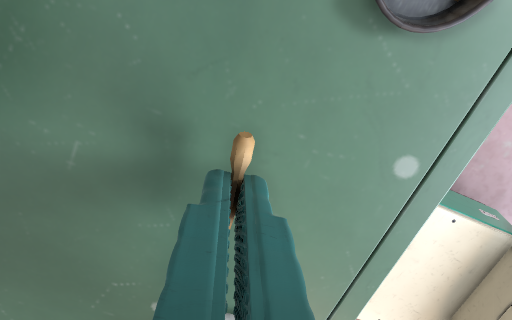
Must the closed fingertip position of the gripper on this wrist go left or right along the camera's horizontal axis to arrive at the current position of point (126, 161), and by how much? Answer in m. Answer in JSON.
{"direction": "left", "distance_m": 0.061}

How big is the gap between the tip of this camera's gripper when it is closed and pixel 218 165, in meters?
0.040

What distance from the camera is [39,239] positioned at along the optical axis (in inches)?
10.30

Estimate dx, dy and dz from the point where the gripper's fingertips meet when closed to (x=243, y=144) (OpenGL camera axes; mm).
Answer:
(6, 24, 21)

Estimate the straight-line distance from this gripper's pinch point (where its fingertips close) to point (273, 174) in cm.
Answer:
4.5

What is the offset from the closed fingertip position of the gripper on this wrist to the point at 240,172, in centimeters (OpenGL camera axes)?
(0.4, 1.2, 1.2)

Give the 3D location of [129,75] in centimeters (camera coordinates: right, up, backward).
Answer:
(-6.4, 4.3, -22.1)

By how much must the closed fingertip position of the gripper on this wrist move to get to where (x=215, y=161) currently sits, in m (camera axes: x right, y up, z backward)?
(-0.012, 0.016, -0.034)

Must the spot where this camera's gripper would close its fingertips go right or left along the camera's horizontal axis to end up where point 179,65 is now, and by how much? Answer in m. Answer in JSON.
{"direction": "left", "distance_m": 0.028}

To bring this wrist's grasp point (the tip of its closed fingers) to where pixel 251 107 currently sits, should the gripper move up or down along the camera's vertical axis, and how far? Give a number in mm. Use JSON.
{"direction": "up", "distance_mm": 45}

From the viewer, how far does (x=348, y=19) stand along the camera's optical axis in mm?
211

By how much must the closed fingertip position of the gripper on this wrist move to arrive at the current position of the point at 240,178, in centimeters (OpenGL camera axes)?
(0.4, 0.9, 1.0)

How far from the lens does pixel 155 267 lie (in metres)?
0.272

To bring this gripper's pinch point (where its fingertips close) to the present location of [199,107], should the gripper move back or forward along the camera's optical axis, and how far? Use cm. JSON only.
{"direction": "forward", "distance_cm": 2.1}

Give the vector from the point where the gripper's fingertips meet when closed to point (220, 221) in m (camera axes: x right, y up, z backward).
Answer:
(-0.001, -0.004, 0.058)

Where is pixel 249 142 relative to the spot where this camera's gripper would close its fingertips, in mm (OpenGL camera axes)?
(8, 25, 20)

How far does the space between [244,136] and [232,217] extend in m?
0.044

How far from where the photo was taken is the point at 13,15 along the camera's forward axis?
0.208 metres
